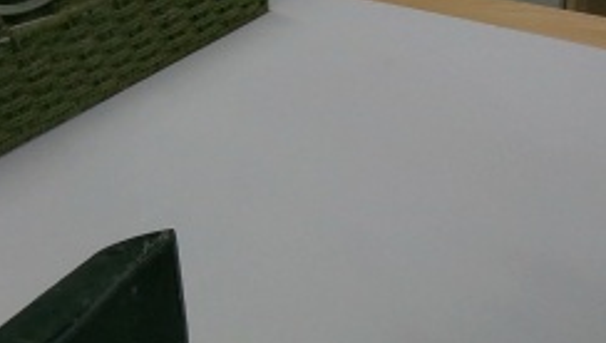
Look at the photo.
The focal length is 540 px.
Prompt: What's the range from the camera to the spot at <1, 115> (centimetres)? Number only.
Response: 43

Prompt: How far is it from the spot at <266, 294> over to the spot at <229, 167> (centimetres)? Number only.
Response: 12

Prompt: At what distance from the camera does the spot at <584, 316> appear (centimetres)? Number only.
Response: 22

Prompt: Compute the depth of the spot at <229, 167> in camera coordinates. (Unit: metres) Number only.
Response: 0.37

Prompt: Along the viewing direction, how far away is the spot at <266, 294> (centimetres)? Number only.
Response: 28

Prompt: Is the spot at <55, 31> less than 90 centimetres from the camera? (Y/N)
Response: Y

